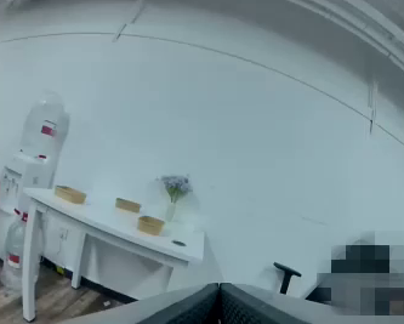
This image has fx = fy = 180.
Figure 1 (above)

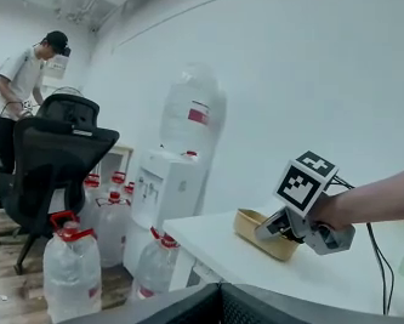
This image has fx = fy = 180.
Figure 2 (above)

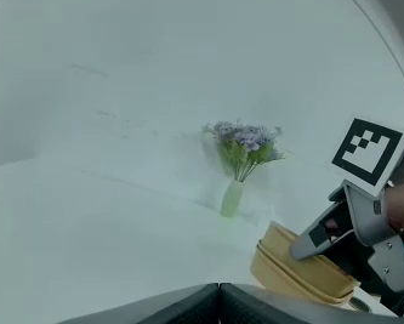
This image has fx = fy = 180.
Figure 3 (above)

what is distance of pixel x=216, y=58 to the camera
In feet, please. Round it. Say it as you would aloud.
two feet
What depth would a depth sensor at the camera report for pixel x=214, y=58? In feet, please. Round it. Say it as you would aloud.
two feet
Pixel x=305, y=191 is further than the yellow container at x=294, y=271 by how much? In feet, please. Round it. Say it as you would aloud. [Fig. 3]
two feet
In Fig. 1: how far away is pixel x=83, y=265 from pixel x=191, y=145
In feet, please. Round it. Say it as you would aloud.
four feet
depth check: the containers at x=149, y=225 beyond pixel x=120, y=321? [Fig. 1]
yep
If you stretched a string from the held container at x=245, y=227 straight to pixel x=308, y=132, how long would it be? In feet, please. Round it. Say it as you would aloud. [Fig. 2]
two feet
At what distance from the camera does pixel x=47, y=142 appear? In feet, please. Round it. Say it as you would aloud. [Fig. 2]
two feet
